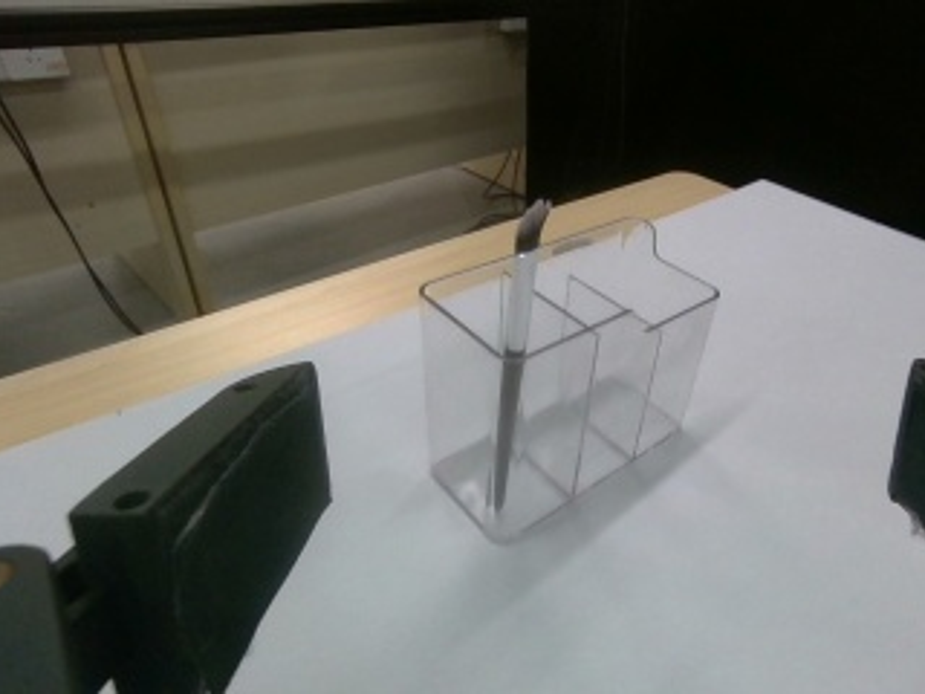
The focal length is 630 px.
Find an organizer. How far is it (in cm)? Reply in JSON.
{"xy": [614, 380], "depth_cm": 25.9}
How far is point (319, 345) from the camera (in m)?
0.371
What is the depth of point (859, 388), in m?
0.379
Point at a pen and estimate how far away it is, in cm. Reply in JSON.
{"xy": [533, 218], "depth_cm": 17.6}
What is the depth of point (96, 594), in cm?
5.6
